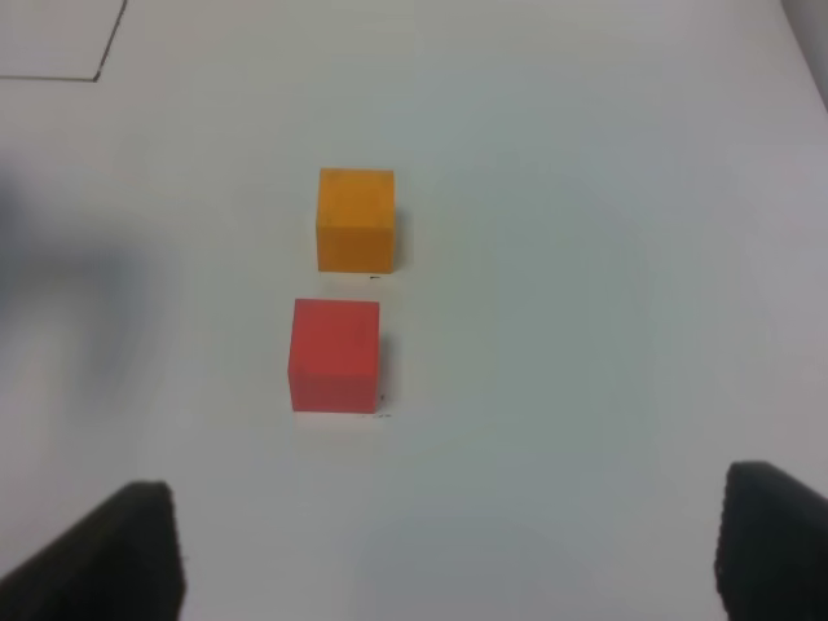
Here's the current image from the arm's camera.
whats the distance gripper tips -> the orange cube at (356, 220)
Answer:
30.3 centimetres
